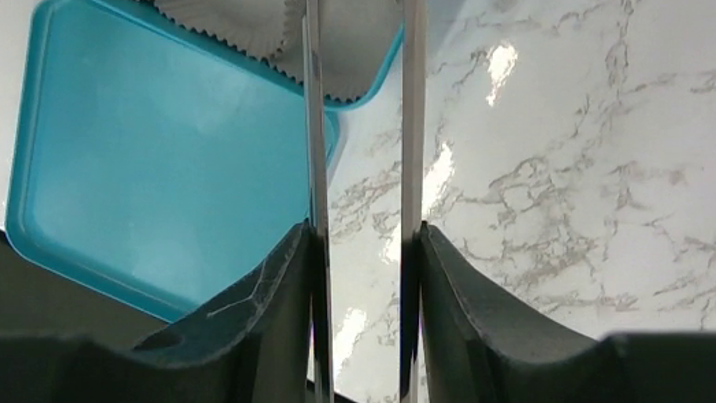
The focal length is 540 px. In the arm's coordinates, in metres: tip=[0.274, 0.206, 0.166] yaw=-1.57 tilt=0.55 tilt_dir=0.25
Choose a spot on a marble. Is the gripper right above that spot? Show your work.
Marble: pixel (619, 84)
Where the gripper would land: (409, 109)
Gap right in the image: about 0.108 m
Gap up in the image: about 0.017 m
Image right, in the arm's axes = (cos(yaw), sin(yaw)) = (cos(-1.57), sin(-1.57)) = (0.001, -1.000)
Image up, in the arm's axes = (-sin(yaw), cos(yaw)) = (1.000, 0.001)
Move = gap right * image right + gap up * image up = 0.108 * (0.001, -1.000) + 0.017 * (1.000, 0.001) = (0.017, -0.108) m
Target = tip + move = (0.274, 0.206) + (0.017, -0.108) = (0.291, 0.098) m
Length of the move = sqrt(0.017^2 + (-0.108)^2) = 0.109 m
Lined up (within 0.02 m)? 0.109 >= 0.02, so no
